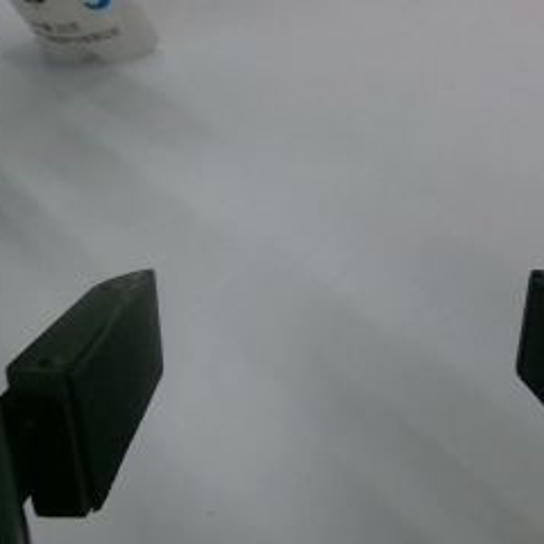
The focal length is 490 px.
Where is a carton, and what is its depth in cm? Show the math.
Position in the image: (87, 30)
Opposite edges: (35, 31), (155, 31)
Size in pixels = 155 - 35 = 120 px
True size: about 6.9 cm
Depth = focal length * true size / size in pixels = 490 * 6.9 / 120 = 28.2 cm
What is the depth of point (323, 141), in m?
0.238
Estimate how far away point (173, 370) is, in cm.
18.3
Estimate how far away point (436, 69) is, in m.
0.256
